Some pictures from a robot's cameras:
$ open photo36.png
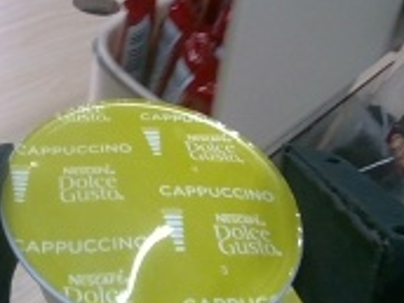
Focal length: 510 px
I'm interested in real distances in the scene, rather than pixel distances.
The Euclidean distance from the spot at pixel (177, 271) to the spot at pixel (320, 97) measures 0.142 m.
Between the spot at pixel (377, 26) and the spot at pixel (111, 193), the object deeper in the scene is the spot at pixel (377, 26).
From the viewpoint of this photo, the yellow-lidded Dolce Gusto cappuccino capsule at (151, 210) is 0.084 m away.
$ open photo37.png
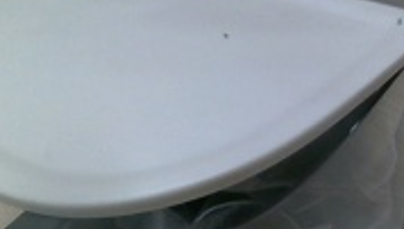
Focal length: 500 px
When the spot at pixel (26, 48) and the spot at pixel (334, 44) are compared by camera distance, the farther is the spot at pixel (26, 48).
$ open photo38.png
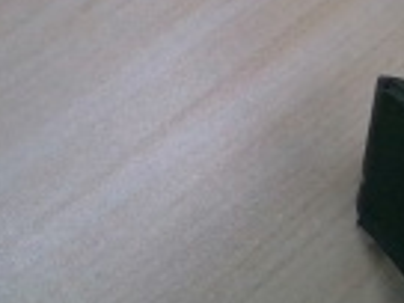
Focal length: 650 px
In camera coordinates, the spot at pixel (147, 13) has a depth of 0.123 m.
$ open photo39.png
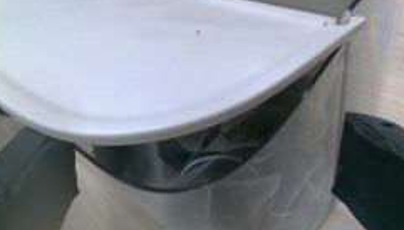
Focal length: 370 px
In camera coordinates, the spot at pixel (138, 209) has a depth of 0.230 m.
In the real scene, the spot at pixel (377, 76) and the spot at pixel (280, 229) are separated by 0.080 m, point to point.
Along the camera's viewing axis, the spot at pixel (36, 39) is 0.112 m out.
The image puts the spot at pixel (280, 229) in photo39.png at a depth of 0.157 m.
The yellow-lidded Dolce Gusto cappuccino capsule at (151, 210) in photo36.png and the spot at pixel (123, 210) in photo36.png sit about 0.005 m from each other.
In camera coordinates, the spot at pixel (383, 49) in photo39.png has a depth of 0.159 m.
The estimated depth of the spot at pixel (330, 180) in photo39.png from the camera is 0.175 m.
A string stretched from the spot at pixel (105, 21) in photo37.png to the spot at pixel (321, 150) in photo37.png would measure 0.057 m.
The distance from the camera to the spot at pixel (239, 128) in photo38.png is 0.117 m.
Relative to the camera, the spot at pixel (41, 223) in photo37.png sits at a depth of 0.077 m.
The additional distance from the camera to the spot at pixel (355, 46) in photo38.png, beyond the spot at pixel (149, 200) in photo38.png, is 0.020 m.
